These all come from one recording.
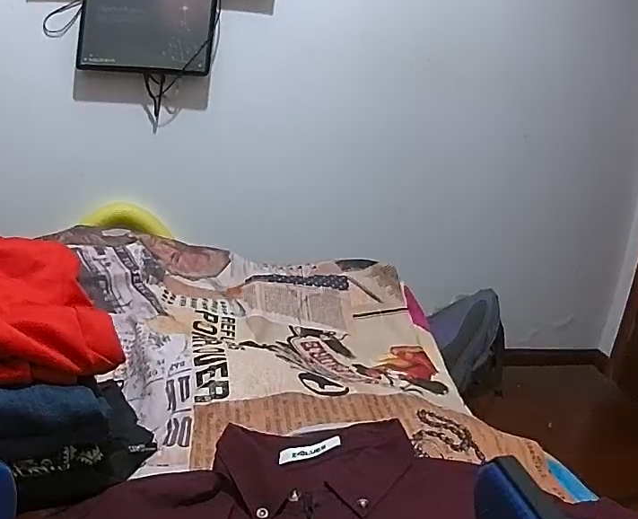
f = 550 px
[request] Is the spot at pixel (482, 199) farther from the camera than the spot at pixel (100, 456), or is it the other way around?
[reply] the spot at pixel (482, 199)
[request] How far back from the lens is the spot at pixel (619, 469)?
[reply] 1.56 m
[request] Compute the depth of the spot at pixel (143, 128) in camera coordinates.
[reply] 1.61 m
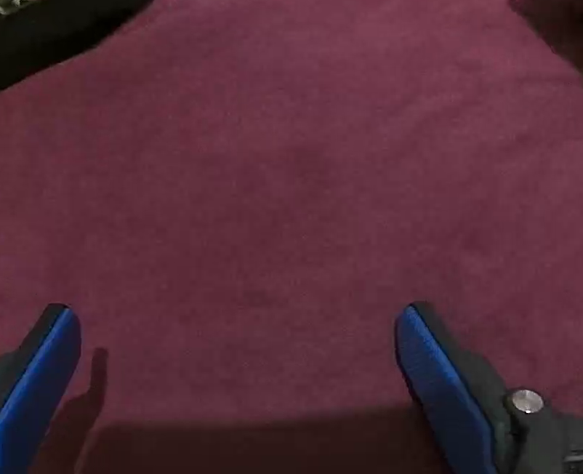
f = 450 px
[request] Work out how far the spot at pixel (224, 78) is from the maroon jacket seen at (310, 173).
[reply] 0.06 m
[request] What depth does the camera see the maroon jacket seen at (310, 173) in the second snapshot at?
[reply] 0.14 m
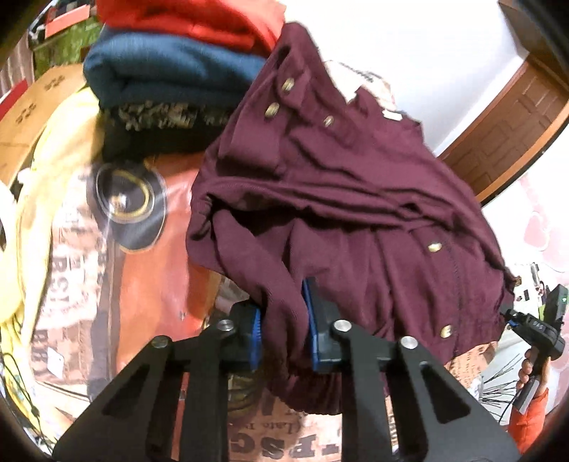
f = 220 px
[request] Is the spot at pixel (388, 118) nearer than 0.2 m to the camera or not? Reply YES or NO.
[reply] NO
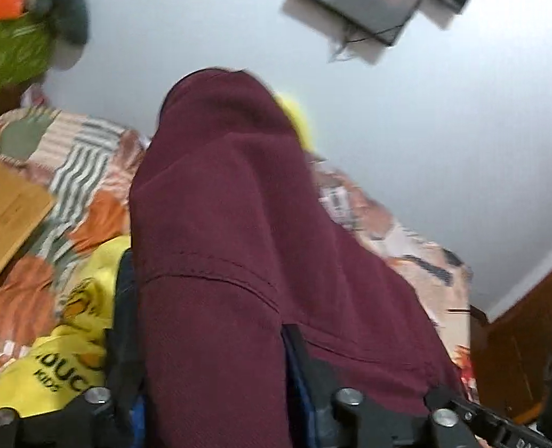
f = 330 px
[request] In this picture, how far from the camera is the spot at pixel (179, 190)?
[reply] 0.11 m
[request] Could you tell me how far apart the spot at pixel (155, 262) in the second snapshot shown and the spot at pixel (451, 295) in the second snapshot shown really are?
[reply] 0.10 m
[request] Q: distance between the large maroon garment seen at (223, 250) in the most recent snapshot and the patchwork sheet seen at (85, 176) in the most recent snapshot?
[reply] 0.62 m
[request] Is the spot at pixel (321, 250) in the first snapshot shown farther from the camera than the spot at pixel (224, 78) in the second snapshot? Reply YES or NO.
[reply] YES
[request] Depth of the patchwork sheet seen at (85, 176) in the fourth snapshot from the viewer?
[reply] 0.59 m
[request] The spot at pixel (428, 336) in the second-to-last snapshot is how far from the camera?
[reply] 0.14 m
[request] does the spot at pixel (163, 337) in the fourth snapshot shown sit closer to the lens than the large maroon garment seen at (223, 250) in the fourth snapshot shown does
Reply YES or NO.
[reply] YES
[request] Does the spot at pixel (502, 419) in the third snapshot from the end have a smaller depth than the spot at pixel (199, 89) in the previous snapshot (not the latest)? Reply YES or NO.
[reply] YES
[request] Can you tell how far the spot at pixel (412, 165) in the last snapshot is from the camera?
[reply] 1.43 m
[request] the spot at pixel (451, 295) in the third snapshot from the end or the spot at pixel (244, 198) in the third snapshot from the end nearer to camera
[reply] the spot at pixel (451, 295) in the third snapshot from the end
